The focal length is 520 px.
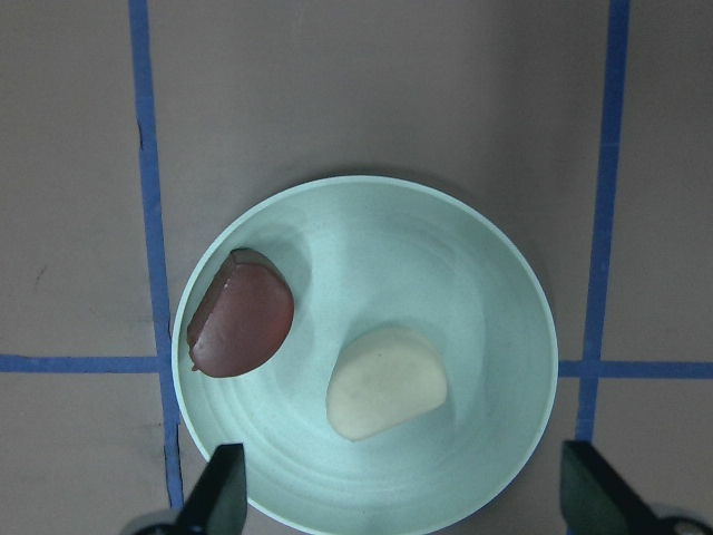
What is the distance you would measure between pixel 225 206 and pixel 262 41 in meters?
0.087

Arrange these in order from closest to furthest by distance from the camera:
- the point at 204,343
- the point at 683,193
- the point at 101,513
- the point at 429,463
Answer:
1. the point at 204,343
2. the point at 683,193
3. the point at 429,463
4. the point at 101,513

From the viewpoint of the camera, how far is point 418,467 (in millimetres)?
296

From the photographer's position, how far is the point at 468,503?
28.0 cm

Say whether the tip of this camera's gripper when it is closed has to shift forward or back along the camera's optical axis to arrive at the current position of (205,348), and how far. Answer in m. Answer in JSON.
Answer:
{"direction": "forward", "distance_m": 0.085}

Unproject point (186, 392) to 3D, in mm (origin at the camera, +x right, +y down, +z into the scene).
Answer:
(-93, 67, 273)

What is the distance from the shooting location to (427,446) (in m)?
0.295

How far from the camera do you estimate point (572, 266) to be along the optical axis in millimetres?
275

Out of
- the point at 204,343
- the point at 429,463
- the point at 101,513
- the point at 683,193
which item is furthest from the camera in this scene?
the point at 101,513

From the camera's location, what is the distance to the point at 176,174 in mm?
276

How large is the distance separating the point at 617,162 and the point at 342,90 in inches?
5.73

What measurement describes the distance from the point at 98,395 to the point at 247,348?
0.119m

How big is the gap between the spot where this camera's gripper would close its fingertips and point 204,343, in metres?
0.123

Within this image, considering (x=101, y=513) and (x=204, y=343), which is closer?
(x=204, y=343)

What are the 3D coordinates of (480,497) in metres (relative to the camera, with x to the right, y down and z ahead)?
(0.065, 0.125, 0.278)

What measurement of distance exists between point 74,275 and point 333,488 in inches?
7.50

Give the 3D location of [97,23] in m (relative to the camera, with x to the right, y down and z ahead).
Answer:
(-0.136, -0.125, 0.264)

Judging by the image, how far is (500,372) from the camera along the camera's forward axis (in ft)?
0.923

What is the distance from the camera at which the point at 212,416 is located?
0.283 meters

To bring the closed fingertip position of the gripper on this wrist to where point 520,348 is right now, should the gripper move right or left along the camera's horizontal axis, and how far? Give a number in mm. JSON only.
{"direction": "right", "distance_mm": 72}

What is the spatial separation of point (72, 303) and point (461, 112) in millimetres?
239

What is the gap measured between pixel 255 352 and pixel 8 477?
200 mm

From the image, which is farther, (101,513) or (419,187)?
(101,513)

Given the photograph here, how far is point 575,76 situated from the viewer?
10.12 inches

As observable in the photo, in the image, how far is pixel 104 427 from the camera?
0.307m

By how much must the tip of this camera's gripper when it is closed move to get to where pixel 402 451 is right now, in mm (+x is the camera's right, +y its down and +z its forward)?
(12, 48, 136)

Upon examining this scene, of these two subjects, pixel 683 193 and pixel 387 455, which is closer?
pixel 683 193
